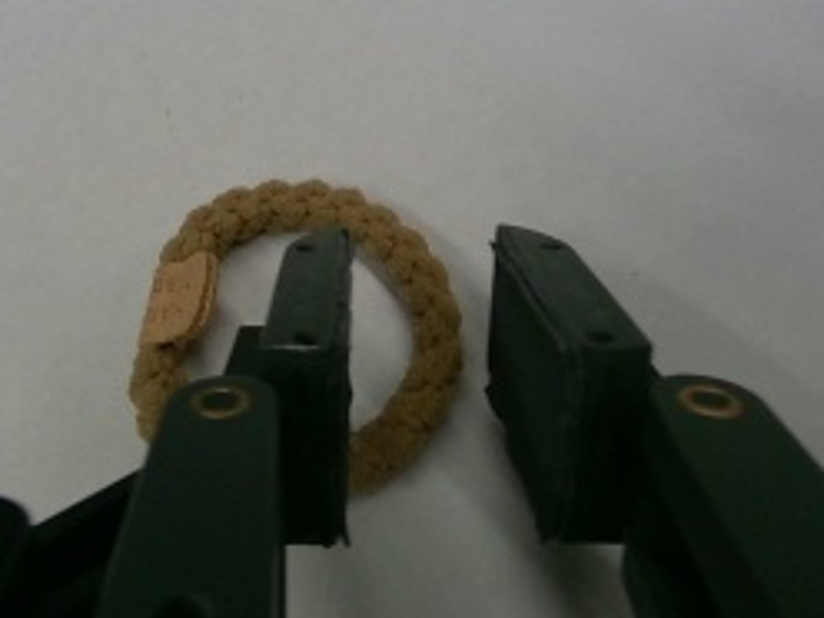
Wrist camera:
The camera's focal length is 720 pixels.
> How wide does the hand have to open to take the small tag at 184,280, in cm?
I'd put it at 1.1 cm.
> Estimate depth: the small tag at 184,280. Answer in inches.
The small tag at 184,280 sits about 4.7 in away.
